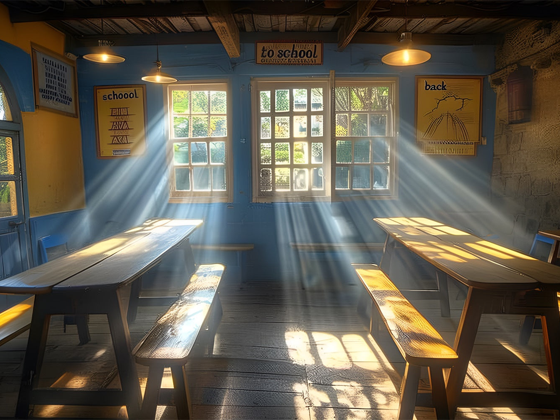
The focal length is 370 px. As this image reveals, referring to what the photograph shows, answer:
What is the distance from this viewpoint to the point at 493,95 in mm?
5026

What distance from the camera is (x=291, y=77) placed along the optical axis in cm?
508

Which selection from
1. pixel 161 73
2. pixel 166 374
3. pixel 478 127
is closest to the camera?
pixel 166 374

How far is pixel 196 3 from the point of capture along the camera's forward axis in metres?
3.94

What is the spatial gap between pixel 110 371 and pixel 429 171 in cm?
445

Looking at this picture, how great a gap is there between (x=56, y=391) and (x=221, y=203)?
3.29 metres

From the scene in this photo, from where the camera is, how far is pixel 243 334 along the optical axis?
11.0ft

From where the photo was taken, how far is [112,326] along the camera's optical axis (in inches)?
81.6

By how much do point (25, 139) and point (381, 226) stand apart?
3968 millimetres

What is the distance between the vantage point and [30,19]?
3963 mm

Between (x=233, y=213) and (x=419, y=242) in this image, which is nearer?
(x=419, y=242)

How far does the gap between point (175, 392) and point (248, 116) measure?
3.82 metres

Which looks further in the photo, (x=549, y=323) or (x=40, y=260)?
(x=40, y=260)

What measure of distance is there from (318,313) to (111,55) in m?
3.27

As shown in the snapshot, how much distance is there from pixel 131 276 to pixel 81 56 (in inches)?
169

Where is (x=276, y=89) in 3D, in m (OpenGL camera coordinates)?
(-0.04, 1.68, -5.17)

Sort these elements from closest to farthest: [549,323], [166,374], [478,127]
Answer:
1. [549,323]
2. [166,374]
3. [478,127]

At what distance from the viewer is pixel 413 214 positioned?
5.20 m

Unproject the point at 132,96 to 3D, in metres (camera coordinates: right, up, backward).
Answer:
(-2.04, 1.57, -5.14)

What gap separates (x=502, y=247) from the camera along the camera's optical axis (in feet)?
9.08

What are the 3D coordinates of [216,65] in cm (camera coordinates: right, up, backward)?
(-86, 196, -503)

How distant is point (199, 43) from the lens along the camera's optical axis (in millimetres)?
4952

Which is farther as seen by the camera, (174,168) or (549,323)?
(174,168)
